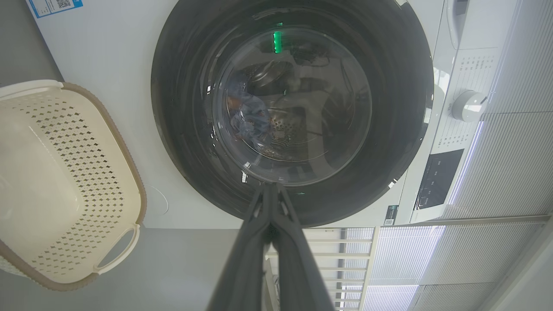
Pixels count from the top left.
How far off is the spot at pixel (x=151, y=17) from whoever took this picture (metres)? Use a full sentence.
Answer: Measured from the camera, the spot at pixel (x=151, y=17) is 0.330 metres away.
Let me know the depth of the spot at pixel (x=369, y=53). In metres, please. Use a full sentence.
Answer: Relative to the camera, the spot at pixel (x=369, y=53) sits at a depth of 0.324 metres.
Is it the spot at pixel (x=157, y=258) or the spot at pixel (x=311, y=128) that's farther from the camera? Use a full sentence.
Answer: Of the spot at pixel (x=157, y=258) and the spot at pixel (x=311, y=128), the camera is farther from the spot at pixel (x=157, y=258).
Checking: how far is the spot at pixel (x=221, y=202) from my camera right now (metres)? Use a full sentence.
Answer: In camera coordinates, the spot at pixel (x=221, y=202) has a depth of 0.456 metres.
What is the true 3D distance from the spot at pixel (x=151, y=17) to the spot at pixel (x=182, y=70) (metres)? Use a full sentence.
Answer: Measured point to point, the spot at pixel (x=151, y=17) and the spot at pixel (x=182, y=70) are 0.098 metres apart.
